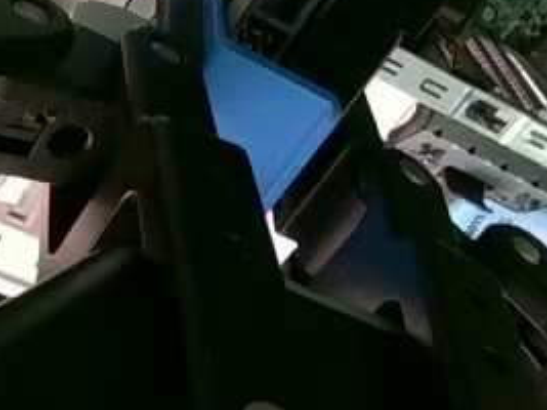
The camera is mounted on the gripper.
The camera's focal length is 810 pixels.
[request] Could you work out the distance between the spot at (105, 111) and the spot at (160, 228)? (Unit: cm) Round it. Number only.
[reply] 3
[request] Verify: the spot at (306, 240) has smaller depth from the camera than the spot at (117, 72). Write 1 for yes and 0 for no.
[reply] 0
[request] Please verify whether the lens is less than 30 cm from the spot at (545, 50). Write 1 for yes and 0 for no.
[reply] 0
[request] How far back from the lens is the spot at (160, 228)? (Unit: cm) Round it. Number only.
[reply] 9
[request] I'd like to know which is nearer the camera: the spot at (478, 99) or the spot at (459, 171).
[reply] spot at (478, 99)
[request] Guess how far the spot at (105, 111) is from the lens. (Unit: cm) Round it. Number only.
[reply] 11
[request] What is the distance between the spot at (545, 50) and the spot at (117, 72), measured point to point? (Unit: cm) Round it. Number only.
[reply] 42
